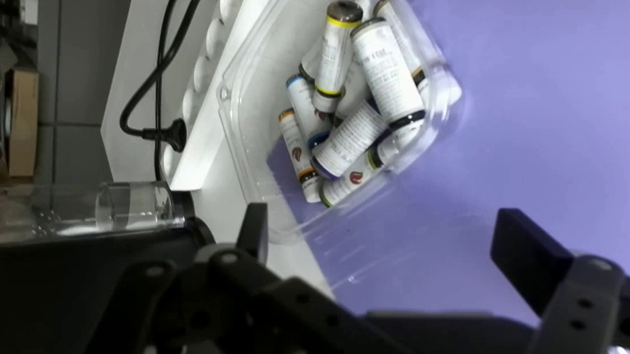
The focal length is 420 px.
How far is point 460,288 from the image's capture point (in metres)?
0.26

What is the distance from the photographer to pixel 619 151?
0.20m

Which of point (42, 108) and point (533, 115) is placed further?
point (42, 108)

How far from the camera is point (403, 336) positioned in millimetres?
89

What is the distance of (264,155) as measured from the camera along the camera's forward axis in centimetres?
41.7

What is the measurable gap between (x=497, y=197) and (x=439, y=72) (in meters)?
0.08

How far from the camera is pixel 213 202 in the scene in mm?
508

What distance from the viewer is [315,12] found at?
35.4cm

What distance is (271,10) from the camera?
15.01 inches

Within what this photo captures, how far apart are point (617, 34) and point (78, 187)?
0.53m

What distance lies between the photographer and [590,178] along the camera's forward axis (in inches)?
8.09

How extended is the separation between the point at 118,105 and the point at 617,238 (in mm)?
814

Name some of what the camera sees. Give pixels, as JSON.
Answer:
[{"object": "clear plastic box", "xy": [255, 113]}]

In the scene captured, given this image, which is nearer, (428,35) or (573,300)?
(573,300)

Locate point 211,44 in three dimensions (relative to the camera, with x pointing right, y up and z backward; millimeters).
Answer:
(-104, 133, -418)

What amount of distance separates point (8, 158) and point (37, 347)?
45.92 inches

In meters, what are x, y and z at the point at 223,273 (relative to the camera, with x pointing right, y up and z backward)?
(-0.024, -0.025, -0.108)

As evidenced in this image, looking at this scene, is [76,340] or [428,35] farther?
[76,340]
